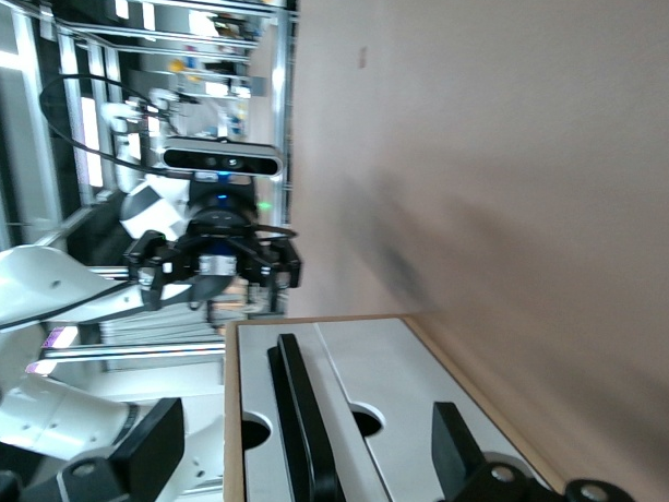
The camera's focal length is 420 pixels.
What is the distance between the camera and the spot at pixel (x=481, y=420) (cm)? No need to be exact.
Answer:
31
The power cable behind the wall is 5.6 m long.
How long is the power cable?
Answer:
The power cable is 5.6 m long.
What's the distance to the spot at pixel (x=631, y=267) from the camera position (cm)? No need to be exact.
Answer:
21
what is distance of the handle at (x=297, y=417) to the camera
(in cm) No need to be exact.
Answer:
26
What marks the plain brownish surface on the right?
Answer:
Blurry dark shadows
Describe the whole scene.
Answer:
A white robot arm with black fittings and a silver camera reaches over a plain brownish surface. Near the bottom is a white-fronted box with wood-coloured edges and a black handle. Metal framing and bright lights fill the background.
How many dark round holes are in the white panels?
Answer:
There are two dark round holes.
